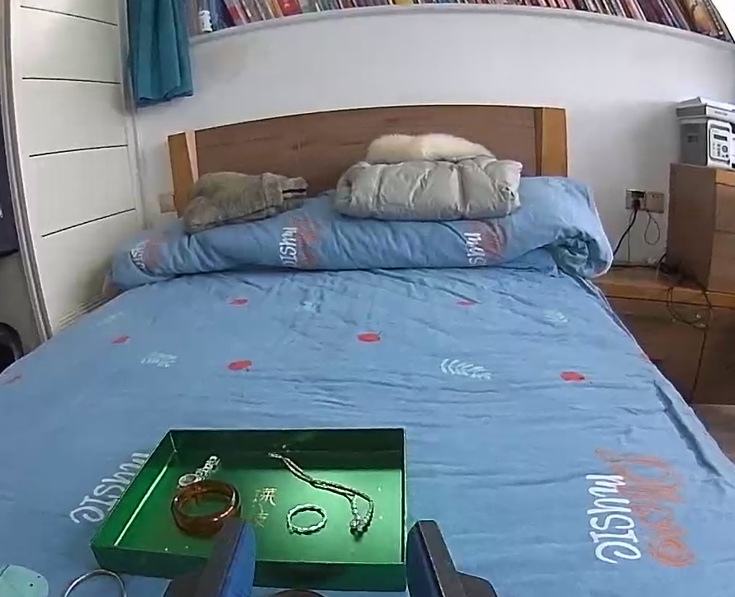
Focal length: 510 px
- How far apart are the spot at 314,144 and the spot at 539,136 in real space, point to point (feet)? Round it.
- Looks like 3 feet.
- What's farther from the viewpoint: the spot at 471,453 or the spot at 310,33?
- The spot at 310,33 is the farther one.
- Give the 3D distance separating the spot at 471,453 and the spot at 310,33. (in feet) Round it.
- They're about 6 feet apart.
